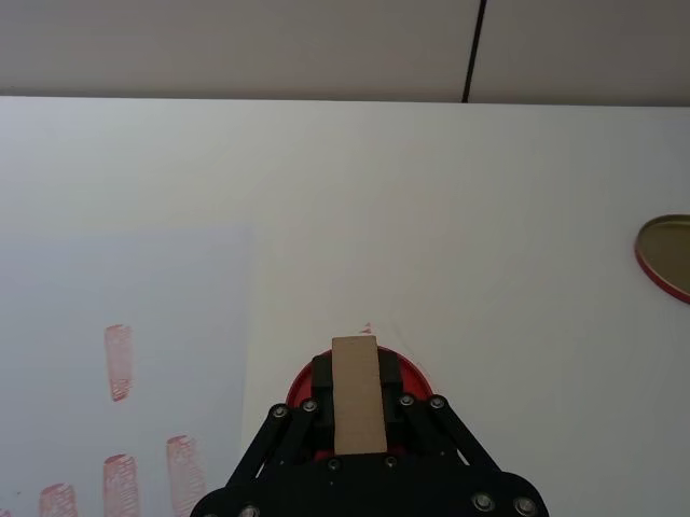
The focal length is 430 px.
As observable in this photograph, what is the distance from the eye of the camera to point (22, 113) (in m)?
0.38

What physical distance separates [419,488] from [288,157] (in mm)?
279

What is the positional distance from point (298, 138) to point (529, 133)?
7.69 inches

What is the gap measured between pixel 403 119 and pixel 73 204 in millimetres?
273

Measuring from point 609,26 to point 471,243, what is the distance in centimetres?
21.7

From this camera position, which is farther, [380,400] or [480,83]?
[480,83]

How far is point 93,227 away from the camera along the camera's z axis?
0.31 m

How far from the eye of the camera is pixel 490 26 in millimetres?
339

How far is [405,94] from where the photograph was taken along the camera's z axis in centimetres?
38.3

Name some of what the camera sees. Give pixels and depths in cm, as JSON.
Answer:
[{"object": "tan wooden stamp", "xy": [356, 402], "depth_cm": 16.4}]

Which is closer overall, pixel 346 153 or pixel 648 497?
pixel 648 497

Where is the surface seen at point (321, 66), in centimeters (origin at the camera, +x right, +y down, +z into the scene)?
(-2.2, -16.9, 37.1)

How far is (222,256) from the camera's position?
0.963ft

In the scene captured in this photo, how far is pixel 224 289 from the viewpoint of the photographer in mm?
278

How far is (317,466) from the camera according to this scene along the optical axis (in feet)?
0.43

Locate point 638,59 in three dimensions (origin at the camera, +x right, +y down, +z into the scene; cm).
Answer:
(24.3, -16.6, 35.0)

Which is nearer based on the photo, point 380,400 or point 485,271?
point 380,400

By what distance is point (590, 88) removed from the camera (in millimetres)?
369
